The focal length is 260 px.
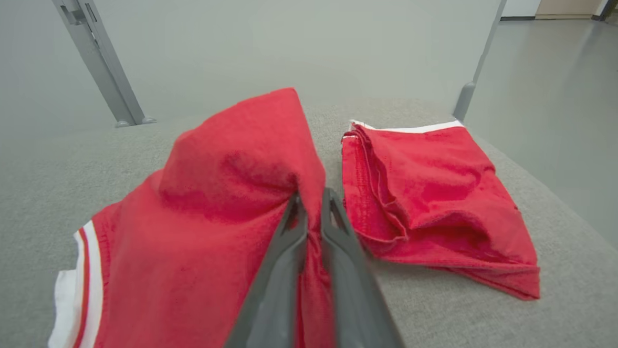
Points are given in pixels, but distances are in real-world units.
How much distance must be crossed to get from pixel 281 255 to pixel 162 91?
70.4 cm

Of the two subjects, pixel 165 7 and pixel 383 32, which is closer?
pixel 165 7

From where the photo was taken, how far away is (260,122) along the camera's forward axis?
118 mm

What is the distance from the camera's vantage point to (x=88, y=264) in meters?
0.170

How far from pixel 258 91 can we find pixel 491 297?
0.641 m

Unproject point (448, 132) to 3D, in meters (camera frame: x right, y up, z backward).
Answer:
(0.149, 0.044, -0.278)

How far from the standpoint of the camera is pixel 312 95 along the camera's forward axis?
72.0 cm

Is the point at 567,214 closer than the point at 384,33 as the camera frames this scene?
Yes

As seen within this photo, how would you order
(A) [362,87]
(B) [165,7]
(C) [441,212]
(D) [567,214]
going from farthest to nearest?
(A) [362,87] > (B) [165,7] > (D) [567,214] > (C) [441,212]

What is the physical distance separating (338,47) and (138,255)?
2.168 feet

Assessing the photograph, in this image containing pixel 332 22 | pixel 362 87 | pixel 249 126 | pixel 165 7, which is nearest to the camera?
pixel 249 126

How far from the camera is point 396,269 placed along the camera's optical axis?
0.201 m

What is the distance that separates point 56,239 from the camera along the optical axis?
0.215 meters

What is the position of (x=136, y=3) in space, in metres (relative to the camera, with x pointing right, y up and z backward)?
(-0.355, 0.350, -0.511)

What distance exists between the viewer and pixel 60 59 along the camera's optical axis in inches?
21.31

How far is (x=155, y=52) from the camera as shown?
1.890 feet

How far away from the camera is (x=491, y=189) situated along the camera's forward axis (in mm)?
242

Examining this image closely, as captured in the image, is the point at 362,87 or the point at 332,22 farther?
the point at 362,87

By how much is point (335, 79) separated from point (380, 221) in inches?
23.60

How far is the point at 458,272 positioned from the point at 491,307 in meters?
0.029

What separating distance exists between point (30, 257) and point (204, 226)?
0.202 m

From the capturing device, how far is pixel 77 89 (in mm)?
588

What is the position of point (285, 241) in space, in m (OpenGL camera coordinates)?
(-0.007, -0.020, -0.078)
